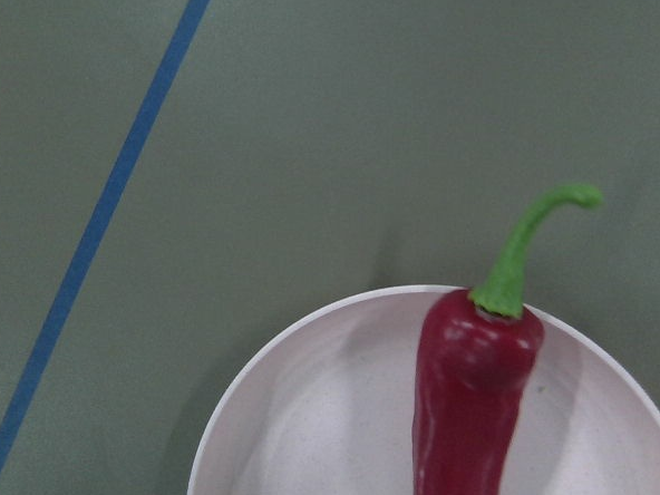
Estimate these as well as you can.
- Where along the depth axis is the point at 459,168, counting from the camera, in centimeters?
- 23cm
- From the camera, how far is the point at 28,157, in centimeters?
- 27cm
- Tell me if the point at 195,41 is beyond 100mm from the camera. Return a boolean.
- true
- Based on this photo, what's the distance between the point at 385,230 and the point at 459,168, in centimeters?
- 4cm
